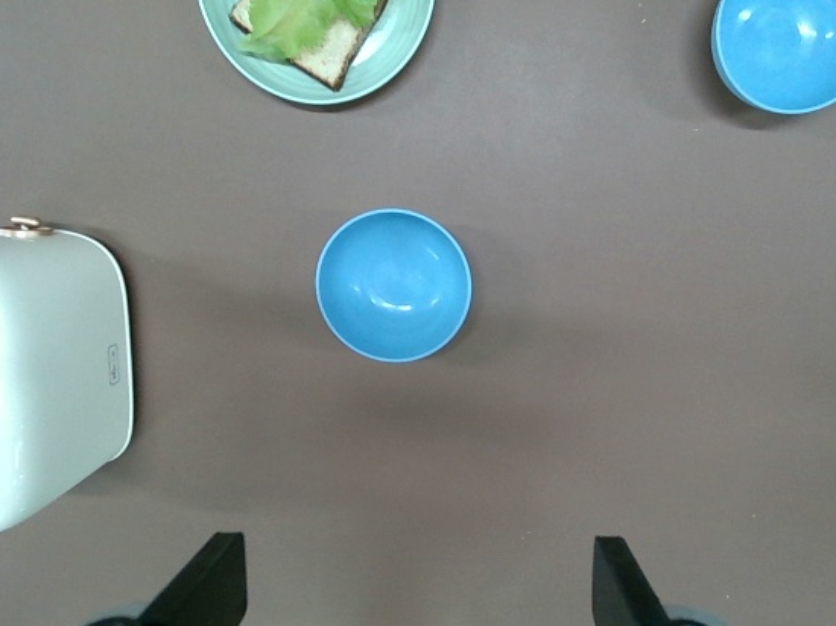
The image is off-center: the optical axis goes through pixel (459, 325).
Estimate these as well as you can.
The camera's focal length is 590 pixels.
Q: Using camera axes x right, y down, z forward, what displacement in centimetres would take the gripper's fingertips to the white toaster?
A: [-31.3, 0.4, 29.8]
